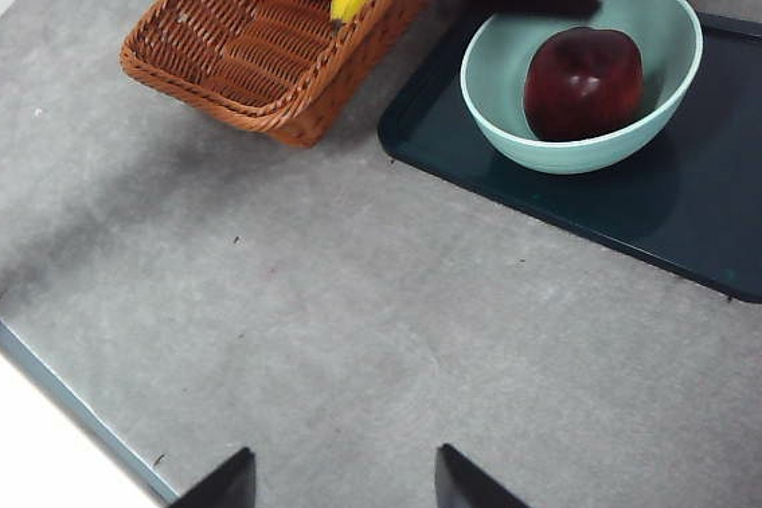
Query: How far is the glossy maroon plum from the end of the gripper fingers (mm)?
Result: 274 mm, roughly.
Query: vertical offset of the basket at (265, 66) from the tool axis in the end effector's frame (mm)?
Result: Move the gripper 86 mm up.
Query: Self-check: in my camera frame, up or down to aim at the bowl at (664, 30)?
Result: That's a move up.
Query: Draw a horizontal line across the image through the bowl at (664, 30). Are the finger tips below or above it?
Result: The finger tips appear below the bowl at (664, 30) in the image.
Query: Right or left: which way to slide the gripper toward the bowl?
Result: My answer: right.
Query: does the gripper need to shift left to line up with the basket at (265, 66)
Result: Yep
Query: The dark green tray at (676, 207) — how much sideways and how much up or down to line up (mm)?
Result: You'd go 179 mm right and 10 mm up.
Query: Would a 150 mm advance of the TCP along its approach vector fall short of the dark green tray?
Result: Yep
